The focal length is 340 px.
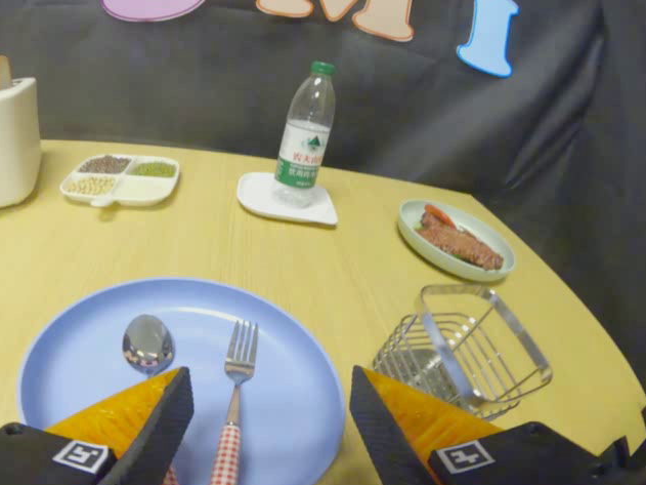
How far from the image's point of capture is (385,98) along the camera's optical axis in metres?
0.69

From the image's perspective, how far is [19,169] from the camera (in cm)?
26.7

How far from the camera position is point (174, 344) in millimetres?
213

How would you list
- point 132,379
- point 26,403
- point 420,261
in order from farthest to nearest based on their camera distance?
point 420,261 → point 132,379 → point 26,403

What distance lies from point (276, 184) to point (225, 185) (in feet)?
0.28

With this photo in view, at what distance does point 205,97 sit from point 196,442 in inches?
27.09

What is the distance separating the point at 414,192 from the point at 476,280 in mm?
330

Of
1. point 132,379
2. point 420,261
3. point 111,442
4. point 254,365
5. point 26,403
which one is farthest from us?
point 420,261

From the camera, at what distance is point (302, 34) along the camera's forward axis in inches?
22.32

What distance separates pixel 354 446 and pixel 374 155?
70.6 centimetres

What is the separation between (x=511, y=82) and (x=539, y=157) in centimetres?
27.0

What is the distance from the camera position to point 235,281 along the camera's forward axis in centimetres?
30.7

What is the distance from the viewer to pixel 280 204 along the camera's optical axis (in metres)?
0.47

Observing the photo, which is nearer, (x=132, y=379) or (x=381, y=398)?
(x=381, y=398)

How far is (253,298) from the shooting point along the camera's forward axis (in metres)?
0.25

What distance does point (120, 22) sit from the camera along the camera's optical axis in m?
0.45

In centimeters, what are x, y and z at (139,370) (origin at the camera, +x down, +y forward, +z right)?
(9.7, 18.1, -11.7)

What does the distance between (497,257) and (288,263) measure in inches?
10.88

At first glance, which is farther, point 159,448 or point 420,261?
point 420,261

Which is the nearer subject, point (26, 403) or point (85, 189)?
point (26, 403)

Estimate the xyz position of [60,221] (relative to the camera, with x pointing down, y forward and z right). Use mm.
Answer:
(-28, 297, -296)

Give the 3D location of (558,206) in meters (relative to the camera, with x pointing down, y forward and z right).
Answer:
(-0.121, 0.822, 0.713)

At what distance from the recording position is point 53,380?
0.14 m
